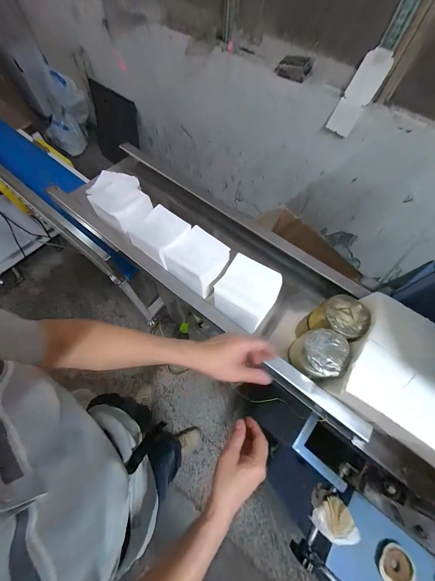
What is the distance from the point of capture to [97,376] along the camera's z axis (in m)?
1.25

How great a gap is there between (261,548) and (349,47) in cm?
226.3

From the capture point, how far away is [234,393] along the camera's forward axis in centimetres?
132.0

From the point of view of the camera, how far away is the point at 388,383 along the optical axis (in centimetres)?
40.1

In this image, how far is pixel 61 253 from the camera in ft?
5.30

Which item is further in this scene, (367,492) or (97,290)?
(97,290)

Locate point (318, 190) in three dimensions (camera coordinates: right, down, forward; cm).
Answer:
(57.8, -57.1, 127.7)

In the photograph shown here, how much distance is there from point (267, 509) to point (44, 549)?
1325 millimetres

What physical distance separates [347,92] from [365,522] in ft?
4.63

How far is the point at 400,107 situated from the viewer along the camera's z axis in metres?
0.91

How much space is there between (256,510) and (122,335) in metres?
1.34

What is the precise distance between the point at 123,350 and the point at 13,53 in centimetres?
268.7

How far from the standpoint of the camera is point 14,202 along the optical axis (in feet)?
3.95

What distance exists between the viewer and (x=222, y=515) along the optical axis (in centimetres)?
32.3

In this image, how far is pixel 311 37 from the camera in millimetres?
940

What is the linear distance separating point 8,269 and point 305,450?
198.8 centimetres

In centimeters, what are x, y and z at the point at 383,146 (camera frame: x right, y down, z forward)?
(71.5, -61.8, 96.5)

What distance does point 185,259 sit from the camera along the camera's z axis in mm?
518

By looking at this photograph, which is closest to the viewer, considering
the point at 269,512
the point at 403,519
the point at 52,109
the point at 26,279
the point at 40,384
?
the point at 40,384

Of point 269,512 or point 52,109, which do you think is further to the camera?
point 52,109

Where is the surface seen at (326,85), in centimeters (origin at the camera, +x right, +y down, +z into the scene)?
(50.4, -95.0, 103.9)

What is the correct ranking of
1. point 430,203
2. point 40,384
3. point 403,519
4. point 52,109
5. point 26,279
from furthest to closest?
point 52,109 → point 26,279 → point 430,203 → point 403,519 → point 40,384

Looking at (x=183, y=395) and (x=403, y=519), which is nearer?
(x=403, y=519)
